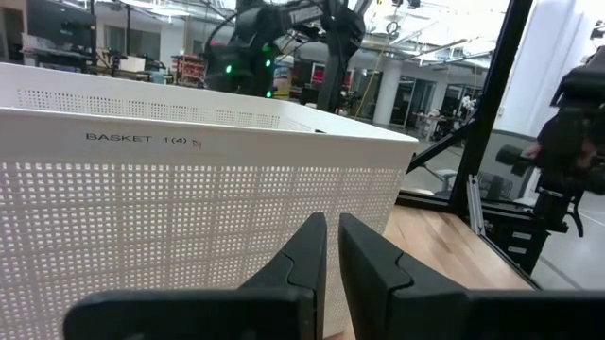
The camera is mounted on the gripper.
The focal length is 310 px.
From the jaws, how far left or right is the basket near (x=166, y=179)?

left by 3.2 inches

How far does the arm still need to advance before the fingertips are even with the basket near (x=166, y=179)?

1.9 inches

